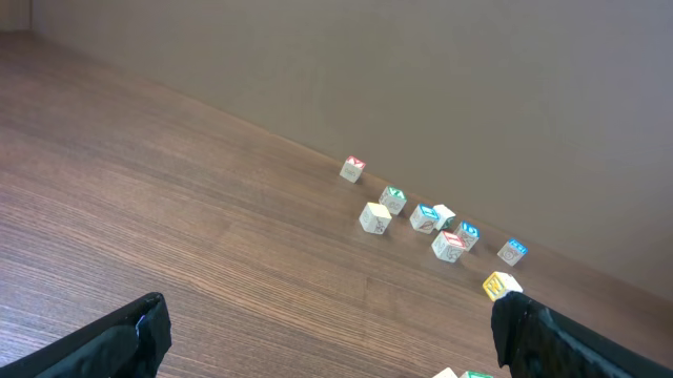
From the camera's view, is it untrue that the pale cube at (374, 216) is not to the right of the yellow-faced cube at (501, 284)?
no
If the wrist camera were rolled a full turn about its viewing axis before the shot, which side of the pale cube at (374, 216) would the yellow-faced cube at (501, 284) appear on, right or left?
right
